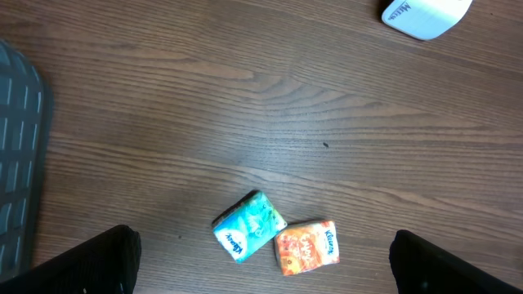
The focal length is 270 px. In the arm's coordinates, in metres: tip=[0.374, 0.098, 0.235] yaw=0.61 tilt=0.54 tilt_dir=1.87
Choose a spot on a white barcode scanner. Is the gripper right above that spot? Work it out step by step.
White barcode scanner: at (420, 17)
Going straight down, the gripper lands at: (226, 184)
Error right in the image ~ 0.245 m
Error up in the image ~ 0.219 m
Image right, in the arm's axes = (cos(yaw), sin(yaw)) = (cos(0.61), sin(0.61)) = (0.820, 0.573)
Image up, in the arm's axes = (-sin(yaw), cos(yaw)) = (-0.573, 0.820)
Move = error right * image right + error up * image up = 0.245 * (0.820, 0.573) + 0.219 * (-0.573, 0.820) = (0.075, 0.320) m
New position = tip + move = (0.374, 0.098) + (0.075, 0.320) = (0.449, 0.418) m
Distance to move = sqrt(0.075**2 + 0.320**2) = 0.329 m
Lined up (within 0.02 m)? 0.329 >= 0.02, so no
